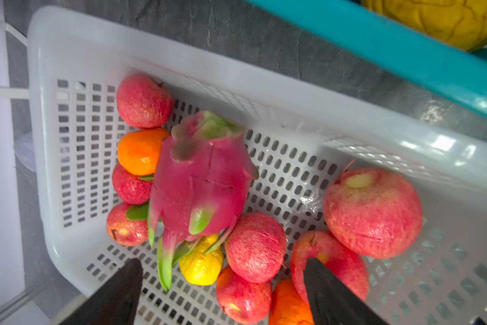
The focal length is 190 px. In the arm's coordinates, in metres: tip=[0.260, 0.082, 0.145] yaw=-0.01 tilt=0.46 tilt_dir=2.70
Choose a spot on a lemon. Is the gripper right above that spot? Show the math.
Lemon: pixel (201, 266)
Going straight down, the gripper lands at: (270, 177)
Gap right in the image: about -0.058 m
Gap up in the image: about -0.089 m
Image right, in the arm's axes = (cos(yaw), sin(yaw)) = (cos(-0.01), sin(-0.01)) = (1.000, -0.010)
Image up, in the arm's axes = (-sin(yaw), cos(yaw)) = (0.010, 1.000)
Move = gap right * image right + gap up * image up = -0.058 * (1.000, -0.010) + (-0.089) * (0.010, 1.000) = (-0.059, -0.088) m
Target = tip + move = (0.260, 0.082) + (-0.059, -0.088) = (0.201, -0.006) m
Length of the move = sqrt((-0.059)^2 + (-0.088)^2) = 0.106 m
Lined up (within 0.02 m)? 0.106 >= 0.02, so no
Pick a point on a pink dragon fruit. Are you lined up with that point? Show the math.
Pink dragon fruit: pixel (201, 177)
Going straight down, the gripper lands at: (270, 177)
Gap right in the image: about -0.036 m
Gap up in the image: about 0.024 m
Image right, in the arm's axes = (cos(yaw), sin(yaw)) = (cos(-0.01), sin(-0.01)) = (1.000, -0.010)
Image up, in the arm's axes = (-sin(yaw), cos(yaw)) = (0.010, 1.000)
Move = gap right * image right + gap up * image up = -0.036 * (1.000, -0.010) + 0.024 * (0.010, 1.000) = (-0.036, 0.024) m
Target = tip + move = (0.260, 0.082) + (-0.036, 0.024) = (0.224, 0.106) m
Length of the move = sqrt((-0.036)^2 + 0.024^2) = 0.043 m
Lined up (within 0.02 m)? 0.043 >= 0.02, so no
